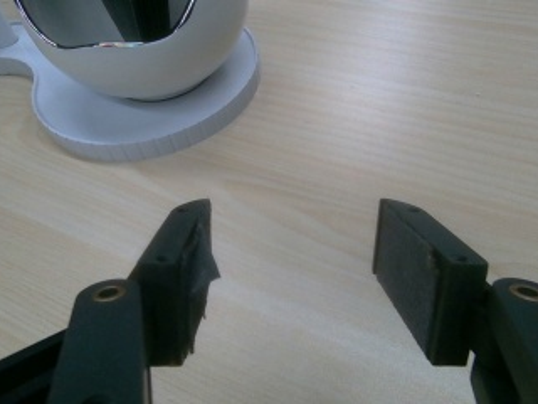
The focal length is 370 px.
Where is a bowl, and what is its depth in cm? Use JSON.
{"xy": [140, 47], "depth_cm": 18.4}
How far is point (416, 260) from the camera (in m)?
0.08
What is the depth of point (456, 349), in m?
0.07
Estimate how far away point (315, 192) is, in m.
0.20
